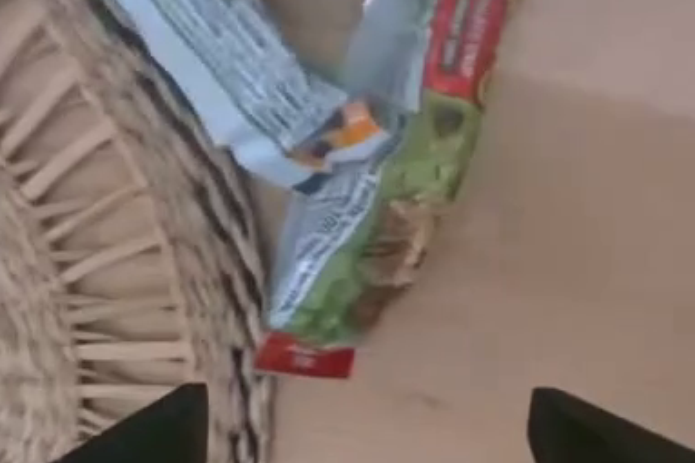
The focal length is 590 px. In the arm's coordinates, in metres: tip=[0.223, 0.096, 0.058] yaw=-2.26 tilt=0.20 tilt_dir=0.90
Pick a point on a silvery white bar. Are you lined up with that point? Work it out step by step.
Silvery white bar: pixel (227, 66)
Where the gripper would land: (406, 298)
Offset right in the picture: about -0.040 m
Offset up in the picture: about 0.061 m
Picture right, in the arm's axes = (cos(yaw), sin(yaw)) = (cos(-2.26), sin(-2.26)) = (-0.636, -0.772)
Picture up, in the arm's axes = (-sin(yaw), cos(yaw)) = (0.772, -0.636)
Move = offset right * picture right + offset up * picture up = -0.040 * (-0.636, -0.772) + 0.061 * (0.772, -0.636) = (0.073, -0.008) m
Goal = tip + move = (0.223, 0.096) + (0.073, -0.008) = (0.296, 0.088) m
Distance to move = sqrt(0.073^2 + (-0.008)^2) = 0.073 m
Lined up (within 0.02 m)? 0.073 >= 0.02, so no
